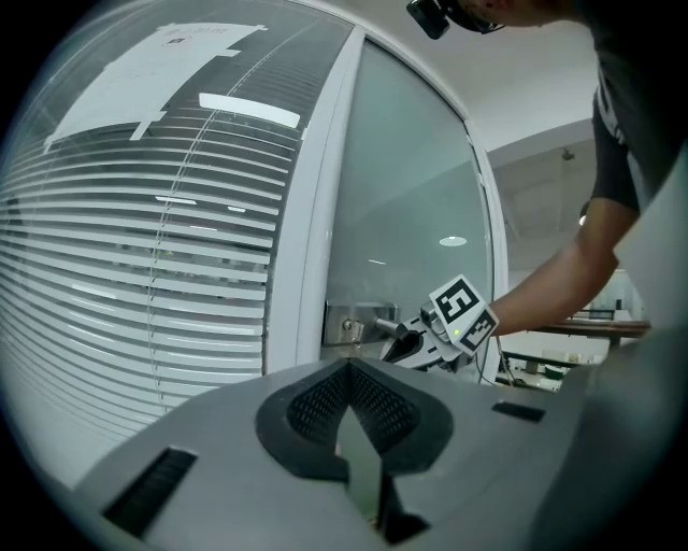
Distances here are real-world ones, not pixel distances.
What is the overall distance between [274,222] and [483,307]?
288 mm

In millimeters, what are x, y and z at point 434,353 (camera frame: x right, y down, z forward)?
(122, 106, 194)

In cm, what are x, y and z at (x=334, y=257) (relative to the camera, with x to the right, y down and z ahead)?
(-1.7, -2.9, 25.4)

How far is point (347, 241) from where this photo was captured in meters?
0.27

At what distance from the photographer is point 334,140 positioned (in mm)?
214

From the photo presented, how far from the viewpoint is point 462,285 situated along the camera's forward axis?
0.658ft

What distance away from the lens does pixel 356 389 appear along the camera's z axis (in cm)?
9.4

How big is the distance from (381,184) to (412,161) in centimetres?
17.4

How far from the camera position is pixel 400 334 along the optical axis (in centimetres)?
24.8

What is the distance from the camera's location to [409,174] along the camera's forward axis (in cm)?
36.0

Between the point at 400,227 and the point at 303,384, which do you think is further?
the point at 400,227

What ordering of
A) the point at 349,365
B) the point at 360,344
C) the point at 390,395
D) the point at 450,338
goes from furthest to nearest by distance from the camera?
the point at 360,344
the point at 450,338
the point at 349,365
the point at 390,395

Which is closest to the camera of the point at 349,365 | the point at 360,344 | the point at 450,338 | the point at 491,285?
the point at 349,365

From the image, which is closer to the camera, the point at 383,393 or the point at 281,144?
the point at 383,393

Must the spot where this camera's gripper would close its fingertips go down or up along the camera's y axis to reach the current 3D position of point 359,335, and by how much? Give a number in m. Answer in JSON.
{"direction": "down", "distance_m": 0.043}

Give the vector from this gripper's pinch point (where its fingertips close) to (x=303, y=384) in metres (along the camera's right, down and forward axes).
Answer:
(-0.029, 0.000, -0.040)

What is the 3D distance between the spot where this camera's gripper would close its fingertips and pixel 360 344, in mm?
159

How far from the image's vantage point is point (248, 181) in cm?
18.8

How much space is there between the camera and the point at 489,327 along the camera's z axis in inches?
6.49

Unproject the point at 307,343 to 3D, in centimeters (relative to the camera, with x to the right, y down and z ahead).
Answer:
(-4.5, 8.1, 18.3)

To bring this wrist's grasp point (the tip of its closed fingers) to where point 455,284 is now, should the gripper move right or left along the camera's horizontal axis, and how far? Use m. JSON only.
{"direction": "right", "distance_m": 0.152}

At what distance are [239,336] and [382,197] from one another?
344 mm

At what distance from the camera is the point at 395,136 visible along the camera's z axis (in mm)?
350

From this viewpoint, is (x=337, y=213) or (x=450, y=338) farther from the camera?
(x=337, y=213)

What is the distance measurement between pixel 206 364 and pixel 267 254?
6.49 inches

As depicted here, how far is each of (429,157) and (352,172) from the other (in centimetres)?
35.3

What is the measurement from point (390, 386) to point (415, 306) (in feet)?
1.00
